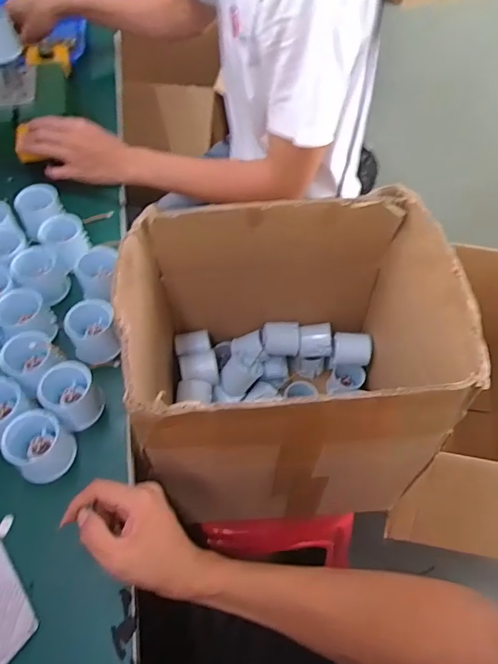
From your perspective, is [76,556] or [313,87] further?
[313,87]

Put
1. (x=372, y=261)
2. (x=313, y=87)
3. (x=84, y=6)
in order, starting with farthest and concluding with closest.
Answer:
(x=84, y=6) → (x=372, y=261) → (x=313, y=87)

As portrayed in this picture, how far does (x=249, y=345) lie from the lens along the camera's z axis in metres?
0.78

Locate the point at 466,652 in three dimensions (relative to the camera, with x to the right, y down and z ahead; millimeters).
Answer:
(147, 217, 324)

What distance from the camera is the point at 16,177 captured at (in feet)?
2.42

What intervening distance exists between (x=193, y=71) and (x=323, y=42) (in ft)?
3.56

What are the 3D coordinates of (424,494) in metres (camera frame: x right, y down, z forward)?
(0.304, 0.280, 0.829)

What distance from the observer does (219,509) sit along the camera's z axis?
2.020 feet

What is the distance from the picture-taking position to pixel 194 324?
2.550 ft

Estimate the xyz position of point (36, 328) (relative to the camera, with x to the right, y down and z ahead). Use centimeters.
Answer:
(-24.7, -0.4, 55.5)

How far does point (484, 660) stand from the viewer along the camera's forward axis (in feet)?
1.04

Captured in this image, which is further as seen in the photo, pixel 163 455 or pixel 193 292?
pixel 193 292

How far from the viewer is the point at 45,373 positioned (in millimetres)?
498

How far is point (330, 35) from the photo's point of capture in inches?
20.94

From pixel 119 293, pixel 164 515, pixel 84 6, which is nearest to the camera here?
pixel 164 515

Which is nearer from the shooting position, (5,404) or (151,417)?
(151,417)

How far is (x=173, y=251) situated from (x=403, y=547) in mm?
896

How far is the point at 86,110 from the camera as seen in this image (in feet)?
2.88

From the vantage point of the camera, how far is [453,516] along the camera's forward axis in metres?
0.84

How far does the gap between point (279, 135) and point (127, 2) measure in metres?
0.54

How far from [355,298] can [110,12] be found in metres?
0.71

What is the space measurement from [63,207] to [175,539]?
475mm

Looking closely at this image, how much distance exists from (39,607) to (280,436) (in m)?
0.27
